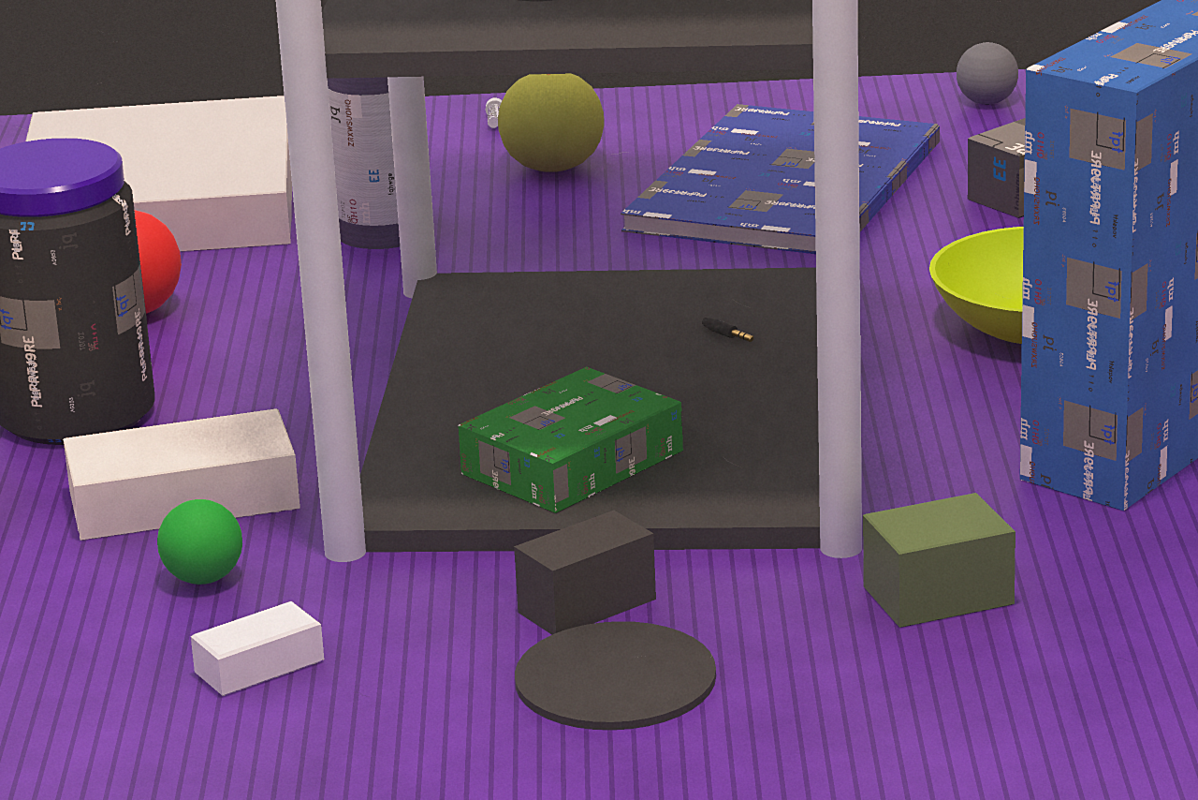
Of the ball at <986, 73> and the box at <570, 438>, the lower depth value goes to the box.
Of the point at <570, 662> and the bolt at <492, 111>, the one farther from the camera is the bolt at <492, 111>.
As far as I can tell, the point at <703, 472> is 1.6 m from the camera.
Of the point at <1019, 78> and the point at <549, 639>, the one sitting further away is the point at <1019, 78>.
Between the point at <982, 236> and the point at <546, 501>, the nearer to the camera turns out to be the point at <546, 501>.
